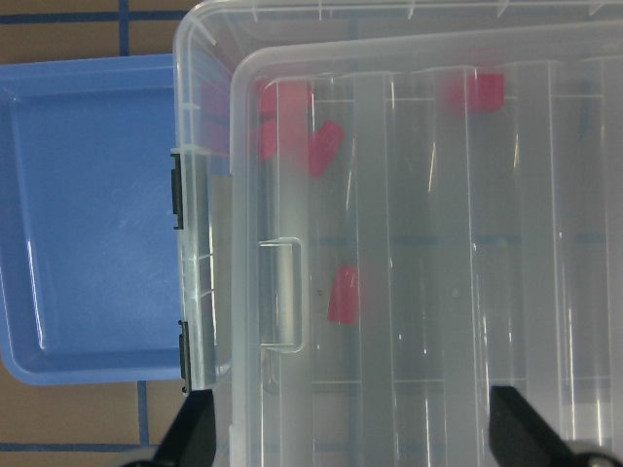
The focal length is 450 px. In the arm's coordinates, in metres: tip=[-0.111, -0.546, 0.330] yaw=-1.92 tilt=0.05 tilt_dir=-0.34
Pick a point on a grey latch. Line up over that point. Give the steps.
Grey latch: at (176, 196)
Spot straight below the gripper: (328, 270)
Error right in the picture ≈ -0.109 m
Error up in the picture ≈ 0.077 m
Picture right, in the arm's axes = (cos(yaw), sin(yaw)) = (cos(-1.92), sin(-1.92)) = (-0.342, -0.940)
Picture up, in the arm's axes = (-sin(yaw), cos(yaw)) = (0.940, -0.342)
Move = error right × picture right + error up × picture up = -0.109 × (-0.342, -0.940) + 0.077 × (0.940, -0.342) = (0.110, 0.076) m
New position = tip + move = (-0.111, -0.546) + (0.110, 0.076) = (-0.001, -0.470) m
Distance to move = √(0.110² + 0.076²) = 0.134 m
Lined up to begin with (within 0.02 m)? 0.134 ≥ 0.02, so no
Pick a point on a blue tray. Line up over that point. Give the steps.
Blue tray: at (88, 214)
Spot straight below the gripper: (328, 270)
Error right in the picture ≈ -0.257 m
Error up in the picture ≈ 0.065 m
Picture right, in the arm's axes = (cos(yaw), sin(yaw)) = (cos(-1.92), sin(-1.92)) = (-0.342, -0.940)
Picture up, in the arm's axes = (-sin(yaw), cos(yaw)) = (0.940, -0.342)
Move = error right × picture right + error up × picture up = -0.257 × (-0.342, -0.940) + 0.065 × (0.940, -0.342) = (0.149, 0.219) m
New position = tip + move = (-0.111, -0.546) + (0.149, 0.219) = (0.038, -0.327) m
Distance to move = √(0.149² + 0.219²) = 0.265 m
Lined up to begin with (within 0.02 m)? 0.265 ≥ 0.02, so no
